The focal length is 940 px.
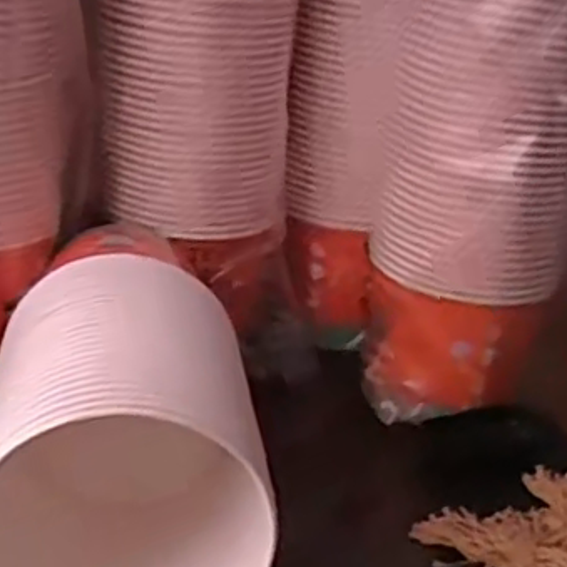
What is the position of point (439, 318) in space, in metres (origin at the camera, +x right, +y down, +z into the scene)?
(0.129, 0.029, 0.770)

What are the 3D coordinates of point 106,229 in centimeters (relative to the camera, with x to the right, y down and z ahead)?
(-14.0, -4.2, 75.8)

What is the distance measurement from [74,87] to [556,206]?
1.234 ft

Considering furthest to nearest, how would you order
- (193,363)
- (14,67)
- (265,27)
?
(265,27)
(14,67)
(193,363)

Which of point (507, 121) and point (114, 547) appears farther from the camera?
point (507, 121)

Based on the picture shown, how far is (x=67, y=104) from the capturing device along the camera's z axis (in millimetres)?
739

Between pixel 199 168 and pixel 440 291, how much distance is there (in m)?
0.223

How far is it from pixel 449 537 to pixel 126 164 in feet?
1.307

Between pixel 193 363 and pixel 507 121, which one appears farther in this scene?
pixel 507 121

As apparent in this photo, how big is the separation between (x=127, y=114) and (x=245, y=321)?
20.5 centimetres

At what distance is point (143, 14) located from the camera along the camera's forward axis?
0.741 meters

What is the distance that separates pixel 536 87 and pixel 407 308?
0.213 meters

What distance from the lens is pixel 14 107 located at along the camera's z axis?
690 millimetres

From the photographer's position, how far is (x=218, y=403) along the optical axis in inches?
22.90

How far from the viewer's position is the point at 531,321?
29.30 inches

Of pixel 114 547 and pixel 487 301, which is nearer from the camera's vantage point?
pixel 114 547

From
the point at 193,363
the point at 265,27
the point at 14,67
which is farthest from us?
the point at 265,27

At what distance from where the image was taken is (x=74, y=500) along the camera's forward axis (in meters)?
0.603

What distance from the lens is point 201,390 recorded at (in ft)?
1.898

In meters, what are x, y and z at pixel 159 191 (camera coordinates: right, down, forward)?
(-0.102, -0.076, 0.790)

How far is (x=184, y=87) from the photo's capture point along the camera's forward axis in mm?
761

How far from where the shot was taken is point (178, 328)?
60.3 cm
